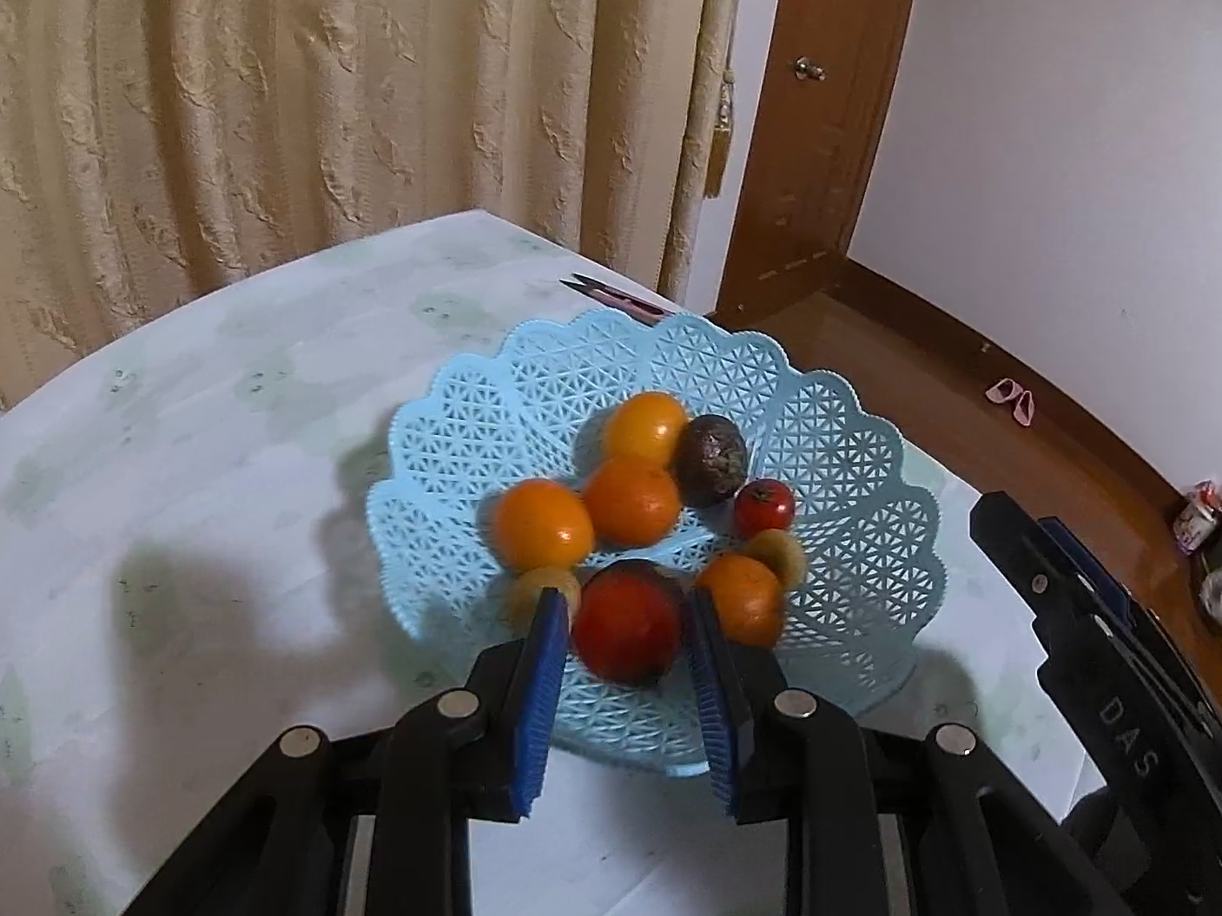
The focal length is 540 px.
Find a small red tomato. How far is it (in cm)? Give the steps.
Position in the image: (763, 502)
Opposite edges: (733, 514), (793, 498)
Apparent span = √((793 − 733)² + (514 − 498)²) = 62 px
Physical span ≈ 2.7 cm
Distance from the camera = focal length × physical span ÷ apparent span = 540 × 2.7 ÷ 62 = 23.5 cm
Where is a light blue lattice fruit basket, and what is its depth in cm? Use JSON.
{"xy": [523, 412], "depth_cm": 24.4}
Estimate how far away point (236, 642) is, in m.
0.168
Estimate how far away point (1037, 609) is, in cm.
11.4
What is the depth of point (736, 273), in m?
1.547
